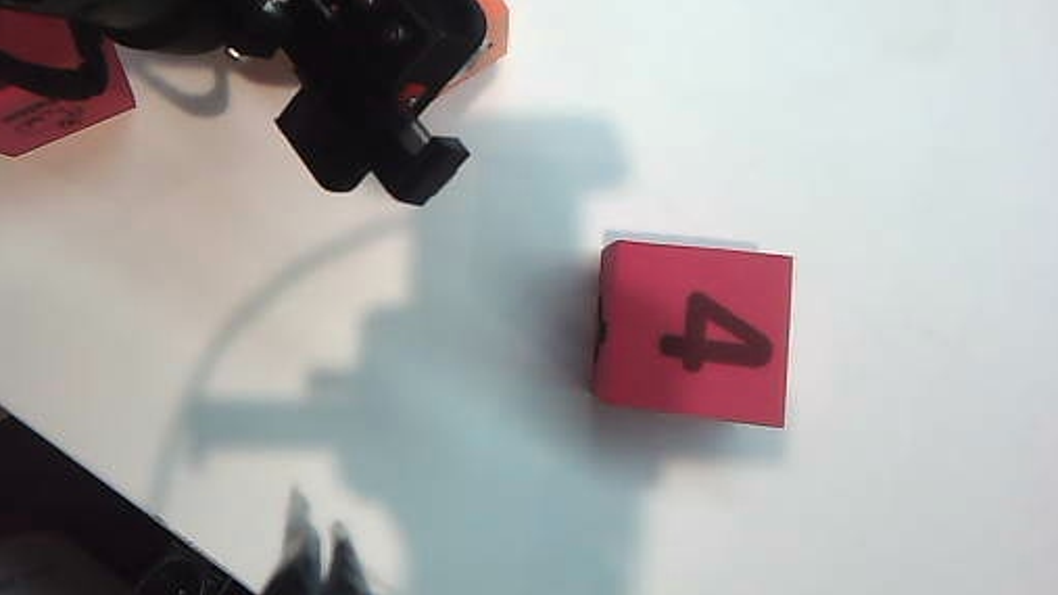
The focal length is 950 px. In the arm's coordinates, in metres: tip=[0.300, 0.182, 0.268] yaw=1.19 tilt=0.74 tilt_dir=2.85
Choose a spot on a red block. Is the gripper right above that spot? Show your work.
Red block: at (693, 320)
Going straight down, the gripper lands at: (451, 425)
Error right in the picture ≈ 0.073 m
Error up in the picture ≈ 0.035 m
Picture right, in the arm's axes = (cos(yaw), sin(yaw)) = (cos(1.19), sin(1.19)) = (0.372, 0.928)
Picture up, in the arm's axes = (-sin(yaw), cos(yaw)) = (-0.928, 0.372)
Move = error right · picture right + error up · picture up = 0.073 · (0.372, 0.928) + 0.035 · (-0.928, 0.372) = (-0.005, 0.081) m
New position = tip + move = (0.300, 0.182) + (-0.005, 0.081) = (0.295, 0.263) m
Distance to move = √((-0.005)² + 0.081²) = 0.081 m
Lined up (within 0.02 m)? 0.081 ≥ 0.02, so no
